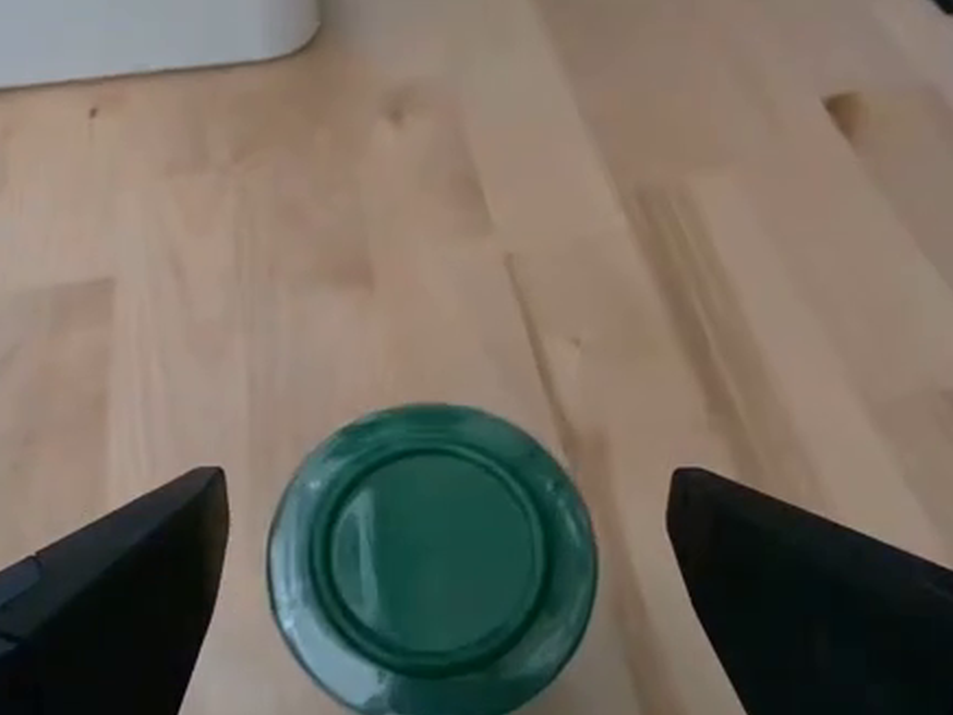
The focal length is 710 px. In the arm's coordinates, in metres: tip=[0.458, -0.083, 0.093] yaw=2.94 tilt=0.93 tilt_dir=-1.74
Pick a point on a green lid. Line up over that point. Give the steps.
Green lid: pixel (432, 556)
Where the gripper would land: (448, 509)
Error right in the image: about -0.003 m
Error up in the image: about -0.011 m
Image right, in the arm's axes = (cos(yaw), sin(yaw)) = (cos(2.94), sin(2.94)) = (-0.980, 0.200)
Image up, in the arm's axes = (-sin(yaw), cos(yaw)) = (-0.200, -0.980)
Move = error right * image right + error up * image up = -0.003 * (-0.980, 0.200) + (-0.011) * (-0.200, -0.980) = (0.005, 0.010) m
Target = tip + move = (0.458, -0.083) + (0.005, 0.010) = (0.463, -0.073) m
Distance to move = sqrt(0.005^2 + 0.010^2) = 0.011 m
Lined up before moving (within 0.02 m)? 0.011 < 0.02, so yes
